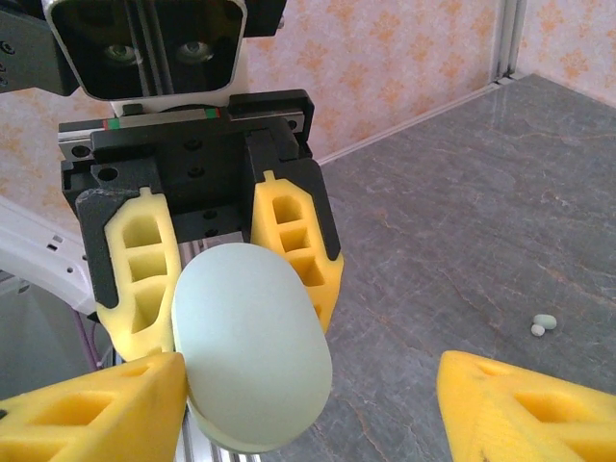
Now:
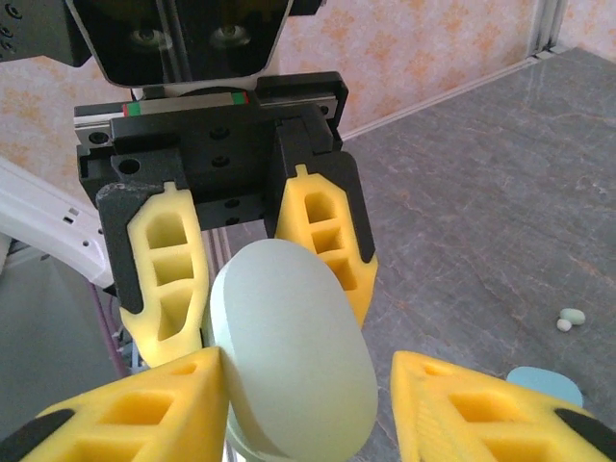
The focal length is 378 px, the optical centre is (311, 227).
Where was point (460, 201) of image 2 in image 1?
[435, 218]
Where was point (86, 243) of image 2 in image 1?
[70, 270]
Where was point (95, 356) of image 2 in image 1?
hidden
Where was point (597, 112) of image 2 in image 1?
[555, 131]
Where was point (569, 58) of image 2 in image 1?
[527, 83]
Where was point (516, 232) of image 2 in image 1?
[489, 245]
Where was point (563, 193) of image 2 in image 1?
[530, 207]
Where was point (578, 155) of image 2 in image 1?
[541, 171]
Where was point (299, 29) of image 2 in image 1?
[276, 60]
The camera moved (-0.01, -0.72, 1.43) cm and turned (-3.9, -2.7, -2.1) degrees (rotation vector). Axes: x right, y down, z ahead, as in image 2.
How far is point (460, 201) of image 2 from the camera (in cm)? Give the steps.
In image 1: (435, 218)
Lens distortion: small
Corrected for the turn = (435, 218) rotated by (3.9, 2.7, 2.1) degrees = (456, 197)
Shift in x = 456 - 460 = -4 px, too small to triangulate
Depth ≈ 51.8 cm
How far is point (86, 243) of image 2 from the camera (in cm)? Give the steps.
In image 1: (70, 270)
Lens distortion: small
Corrected for the turn = (70, 270) rotated by (3.9, 2.7, 2.1) degrees = (94, 235)
Shift in x = 94 - 86 = 8 px, too small to triangulate
Depth ≈ 35.8 cm
